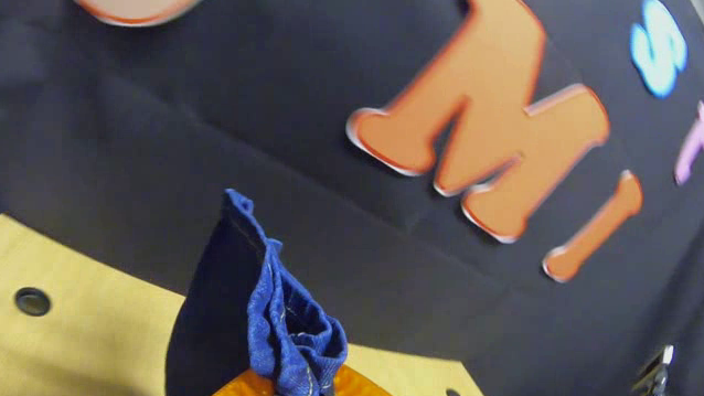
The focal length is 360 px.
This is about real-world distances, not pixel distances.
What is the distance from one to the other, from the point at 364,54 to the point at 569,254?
2.060 ft

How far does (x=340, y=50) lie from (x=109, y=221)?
0.429 m

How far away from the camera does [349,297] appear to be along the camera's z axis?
611 mm

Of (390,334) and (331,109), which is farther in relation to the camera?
(390,334)

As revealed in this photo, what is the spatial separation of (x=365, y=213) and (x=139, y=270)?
1.281ft

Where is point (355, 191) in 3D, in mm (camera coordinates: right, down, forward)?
(6, -11, 495)

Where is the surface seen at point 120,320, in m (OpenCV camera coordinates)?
(-0.345, 0.212, 0.421)

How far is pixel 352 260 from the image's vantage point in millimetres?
566

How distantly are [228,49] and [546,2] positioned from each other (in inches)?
17.21

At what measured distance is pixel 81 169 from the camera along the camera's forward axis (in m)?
0.389

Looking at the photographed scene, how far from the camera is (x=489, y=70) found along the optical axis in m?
0.418

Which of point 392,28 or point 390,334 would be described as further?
point 390,334

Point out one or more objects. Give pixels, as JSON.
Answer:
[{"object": "jeans", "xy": [283, 333]}]

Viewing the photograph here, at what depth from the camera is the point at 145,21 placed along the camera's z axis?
30.8cm

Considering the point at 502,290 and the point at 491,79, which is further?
the point at 502,290

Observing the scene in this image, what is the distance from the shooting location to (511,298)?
2.317 ft

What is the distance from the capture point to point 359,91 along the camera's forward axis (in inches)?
16.15

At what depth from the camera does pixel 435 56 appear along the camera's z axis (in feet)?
1.304
